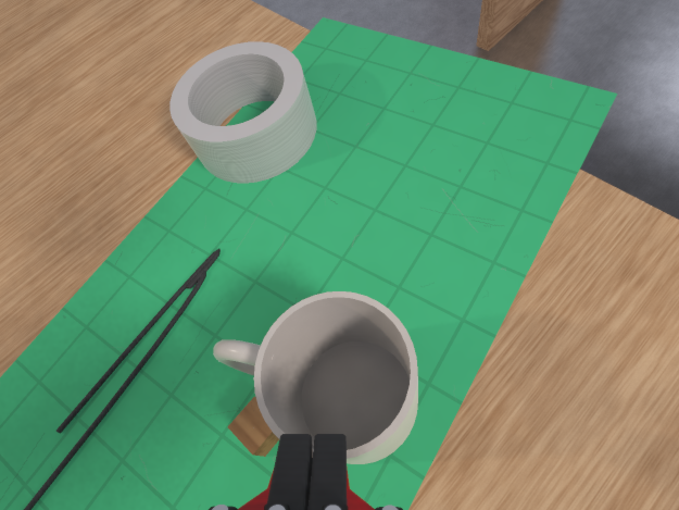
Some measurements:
Is the distance from the camera to the mug at pixel 335,373 smaller than the distance from the camera to the spot at pixel 365,25? Answer: Yes.
Is the distance from the camera to the spot at pixel 84,132 smaller than the distance from the camera to the block at pixel 253,430? Answer: No.
Is the distance from the camera to the spot at pixel 68,210 smaller than the distance from the camera to the spot at pixel 514,360? Answer: No.
Is the distance from the camera to the spot at pixel 567,339 smaller than the distance from the camera to the spot at pixel 314,40? Answer: Yes.
